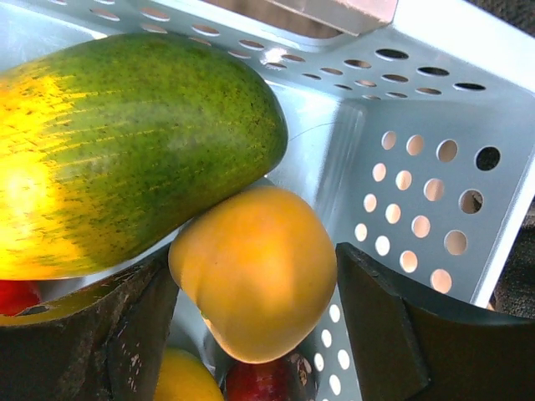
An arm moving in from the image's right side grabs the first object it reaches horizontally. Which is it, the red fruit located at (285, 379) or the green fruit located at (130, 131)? The red fruit.
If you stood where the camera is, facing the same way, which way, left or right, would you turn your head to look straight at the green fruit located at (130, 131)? Left.
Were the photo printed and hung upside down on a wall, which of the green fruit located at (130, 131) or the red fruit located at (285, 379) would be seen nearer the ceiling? The red fruit.
